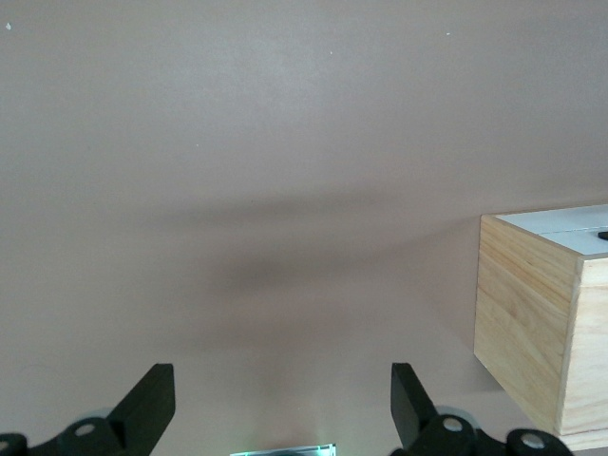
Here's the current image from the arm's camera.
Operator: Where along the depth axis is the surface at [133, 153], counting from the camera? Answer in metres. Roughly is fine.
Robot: Around 0.51 metres
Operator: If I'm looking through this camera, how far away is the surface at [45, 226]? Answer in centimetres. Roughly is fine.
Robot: Around 53 centimetres
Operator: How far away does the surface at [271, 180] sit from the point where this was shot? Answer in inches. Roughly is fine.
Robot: Around 21 inches
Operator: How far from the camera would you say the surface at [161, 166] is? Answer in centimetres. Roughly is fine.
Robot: Around 52 centimetres
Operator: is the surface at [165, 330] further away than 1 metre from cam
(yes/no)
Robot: No
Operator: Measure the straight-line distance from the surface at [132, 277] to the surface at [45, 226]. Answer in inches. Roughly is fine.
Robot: Around 6 inches
